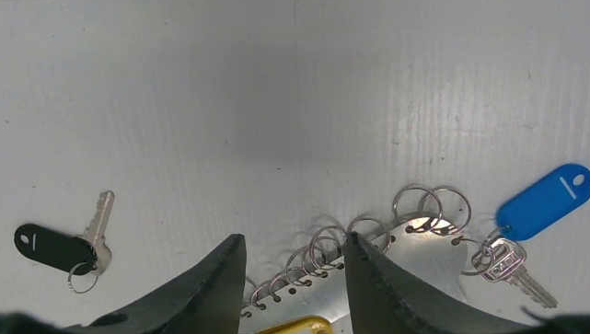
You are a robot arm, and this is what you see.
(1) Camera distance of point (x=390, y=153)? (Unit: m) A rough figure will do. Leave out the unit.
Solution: 0.19
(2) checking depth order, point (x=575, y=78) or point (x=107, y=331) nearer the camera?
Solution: point (x=107, y=331)
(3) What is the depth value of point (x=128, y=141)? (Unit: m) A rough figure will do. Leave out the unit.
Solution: 0.21
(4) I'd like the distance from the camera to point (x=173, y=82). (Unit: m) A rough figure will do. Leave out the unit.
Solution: 0.20
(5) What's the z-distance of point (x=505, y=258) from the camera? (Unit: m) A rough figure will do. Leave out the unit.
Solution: 0.20
